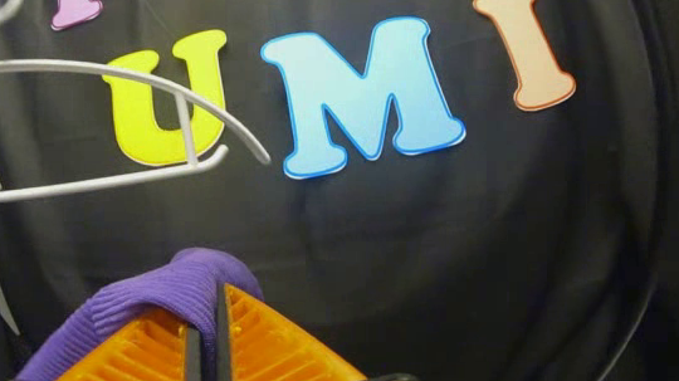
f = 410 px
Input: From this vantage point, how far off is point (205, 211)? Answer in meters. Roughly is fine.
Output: The camera is separated from point (205, 211) by 0.76 meters.
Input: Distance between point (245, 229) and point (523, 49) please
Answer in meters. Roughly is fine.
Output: Straight-line distance, point (245, 229) to point (523, 49): 0.68 meters.
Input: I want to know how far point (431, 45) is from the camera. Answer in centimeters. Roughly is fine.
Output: From the viewpoint of this photo, point (431, 45) is 74 centimeters away.
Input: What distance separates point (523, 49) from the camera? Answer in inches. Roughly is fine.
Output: The z-distance from the camera to point (523, 49) is 28 inches.
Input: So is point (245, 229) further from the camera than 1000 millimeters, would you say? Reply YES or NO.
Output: NO.
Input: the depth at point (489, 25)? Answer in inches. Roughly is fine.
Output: The camera sees point (489, 25) at a depth of 29 inches.
